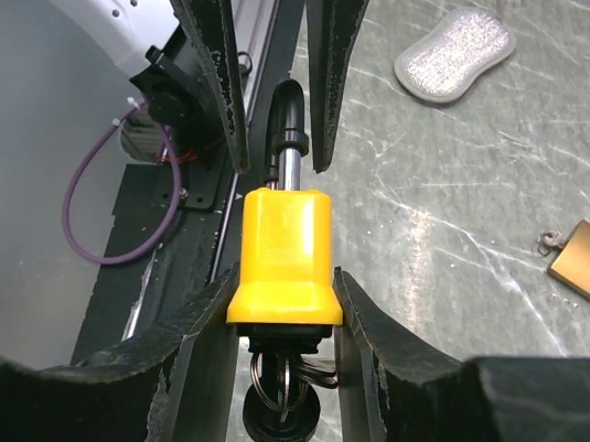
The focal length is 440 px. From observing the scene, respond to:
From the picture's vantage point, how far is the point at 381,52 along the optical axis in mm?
547

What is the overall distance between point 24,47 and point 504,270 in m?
0.671

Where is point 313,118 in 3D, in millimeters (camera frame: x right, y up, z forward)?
(7, 36, 151)

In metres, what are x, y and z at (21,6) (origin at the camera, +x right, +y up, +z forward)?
(-0.395, 0.311, 0.633)

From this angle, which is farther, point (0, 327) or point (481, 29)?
point (481, 29)

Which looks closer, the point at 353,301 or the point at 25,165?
the point at 353,301

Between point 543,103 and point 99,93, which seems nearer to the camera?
point 543,103

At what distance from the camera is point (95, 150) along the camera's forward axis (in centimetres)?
51.9

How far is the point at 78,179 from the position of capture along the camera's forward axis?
50.9 cm

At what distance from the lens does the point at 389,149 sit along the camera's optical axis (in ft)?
1.615

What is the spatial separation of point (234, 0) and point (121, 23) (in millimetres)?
294

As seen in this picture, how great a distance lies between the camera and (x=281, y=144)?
0.417 feet

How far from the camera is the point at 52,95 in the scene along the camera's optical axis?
1.846 feet

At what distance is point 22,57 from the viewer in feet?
1.945

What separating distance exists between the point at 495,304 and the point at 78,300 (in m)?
0.422

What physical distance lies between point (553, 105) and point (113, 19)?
469 millimetres

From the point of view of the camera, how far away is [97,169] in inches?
20.16

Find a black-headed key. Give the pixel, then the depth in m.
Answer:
(281, 412), 0.113 m
